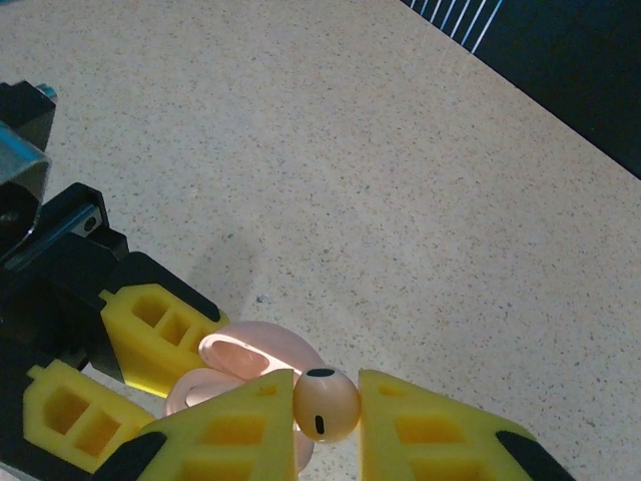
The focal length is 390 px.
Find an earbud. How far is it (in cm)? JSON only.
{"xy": [326, 396], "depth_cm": 8.1}
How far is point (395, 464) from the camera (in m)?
0.055
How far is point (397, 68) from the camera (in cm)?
47.9
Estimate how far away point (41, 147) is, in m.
0.102
